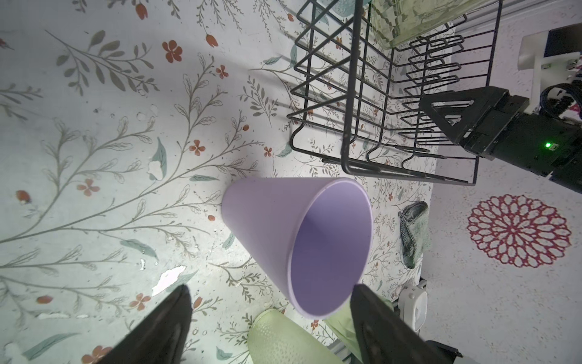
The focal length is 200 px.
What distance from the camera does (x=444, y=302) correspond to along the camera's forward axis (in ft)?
2.067

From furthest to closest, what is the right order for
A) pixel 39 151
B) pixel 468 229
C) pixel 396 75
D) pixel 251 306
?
pixel 468 229
pixel 396 75
pixel 251 306
pixel 39 151

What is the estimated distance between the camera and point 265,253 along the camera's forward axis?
12.7cm

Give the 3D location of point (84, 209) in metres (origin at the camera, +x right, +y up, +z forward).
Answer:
(-0.144, -0.021, 0.155)

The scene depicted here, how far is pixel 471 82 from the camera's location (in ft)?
1.943

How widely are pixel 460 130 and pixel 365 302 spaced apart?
28.7 centimetres

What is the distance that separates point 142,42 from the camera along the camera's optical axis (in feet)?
0.541

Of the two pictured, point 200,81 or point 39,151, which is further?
point 200,81

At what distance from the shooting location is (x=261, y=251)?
133mm

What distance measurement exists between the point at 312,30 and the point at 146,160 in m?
0.243

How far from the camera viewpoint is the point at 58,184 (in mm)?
146

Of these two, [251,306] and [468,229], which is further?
[468,229]

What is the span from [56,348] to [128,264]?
7.0 cm

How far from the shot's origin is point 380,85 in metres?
0.379

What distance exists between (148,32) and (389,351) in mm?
239

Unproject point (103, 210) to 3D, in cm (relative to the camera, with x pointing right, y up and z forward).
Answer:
(-13.5, -2.3, 16.2)

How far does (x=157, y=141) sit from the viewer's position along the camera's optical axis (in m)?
0.179
